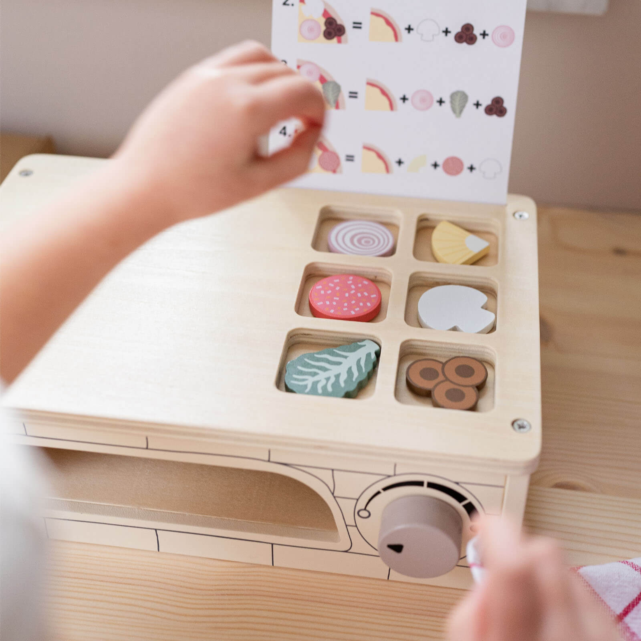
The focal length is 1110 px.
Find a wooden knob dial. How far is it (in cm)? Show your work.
Pixel: (420, 537)
Edges: (381, 521), (460, 552)
Span in pixels = √((460 − 381)² + (552 − 521)²) = 85 px
True span ≈ 3.4 cm
Distance = focal length × true span ÷ span in pixels = 1110 × 3.4 ÷ 85 = 44.4 cm
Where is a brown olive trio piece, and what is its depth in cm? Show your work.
Pixel: (448, 381)
Edges: (405, 377), (484, 384)
Span in pixels = √((484 − 405)² + (384 − 377)²) = 79 px
True span ≈ 3.4 cm
Distance = focal length × true span ÷ span in pixels = 1110 × 3.4 ÷ 79 = 47.8 cm
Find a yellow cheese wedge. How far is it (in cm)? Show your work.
Pixel: (457, 245)
Edges: (432, 237), (486, 253)
Span in pixels = √((486 − 432)² + (253 − 237)²) = 56 px
True span ≈ 2.8 cm
Distance = focal length × true span ÷ span in pixels = 1110 × 2.8 ÷ 56 = 55.5 cm
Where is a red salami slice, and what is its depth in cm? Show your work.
Pixel: (345, 298)
Edges: (309, 297), (381, 299)
Span in pixels = √((381 − 309)² + (299 − 297)²) = 72 px
True span ≈ 3.3 cm
Distance = focal length × true span ÷ span in pixels = 1110 × 3.3 ÷ 72 = 50.9 cm
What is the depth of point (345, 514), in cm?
46.8
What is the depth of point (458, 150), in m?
0.569
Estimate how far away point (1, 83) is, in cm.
70.3
